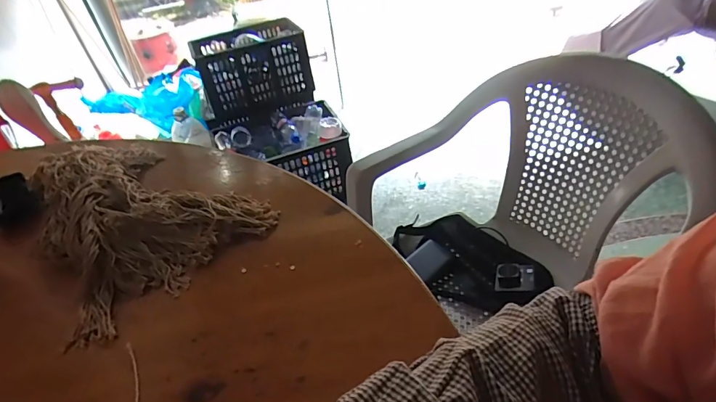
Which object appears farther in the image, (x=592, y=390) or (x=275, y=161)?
(x=275, y=161)

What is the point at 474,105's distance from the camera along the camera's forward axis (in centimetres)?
88.3

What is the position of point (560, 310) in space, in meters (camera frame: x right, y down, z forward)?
(0.152, 0.082, 0.315)

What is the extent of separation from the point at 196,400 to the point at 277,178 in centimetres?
29.7

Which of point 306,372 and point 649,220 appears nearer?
point 306,372

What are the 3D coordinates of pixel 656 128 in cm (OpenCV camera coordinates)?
(47.3, -11.5, 66.7)

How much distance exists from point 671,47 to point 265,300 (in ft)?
8.540

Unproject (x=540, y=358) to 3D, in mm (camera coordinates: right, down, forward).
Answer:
(123, 106, 284)

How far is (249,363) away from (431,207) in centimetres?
132.3

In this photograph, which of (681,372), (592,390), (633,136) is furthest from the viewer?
(633,136)

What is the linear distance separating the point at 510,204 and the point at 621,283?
2.228ft

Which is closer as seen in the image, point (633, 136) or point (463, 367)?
point (463, 367)

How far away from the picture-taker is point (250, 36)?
171.2 cm

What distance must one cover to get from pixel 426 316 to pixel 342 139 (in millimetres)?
1192

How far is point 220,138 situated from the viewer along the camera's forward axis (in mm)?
1566

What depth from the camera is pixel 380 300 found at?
414 mm

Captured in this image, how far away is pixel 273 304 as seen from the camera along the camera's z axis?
427 mm

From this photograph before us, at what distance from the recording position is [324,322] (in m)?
0.399

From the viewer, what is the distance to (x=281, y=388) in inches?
14.20

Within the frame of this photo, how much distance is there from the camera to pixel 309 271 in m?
0.454

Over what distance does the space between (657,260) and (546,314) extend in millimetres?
83

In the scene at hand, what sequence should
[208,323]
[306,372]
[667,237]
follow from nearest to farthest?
[306,372]
[208,323]
[667,237]

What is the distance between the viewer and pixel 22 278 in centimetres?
51.6
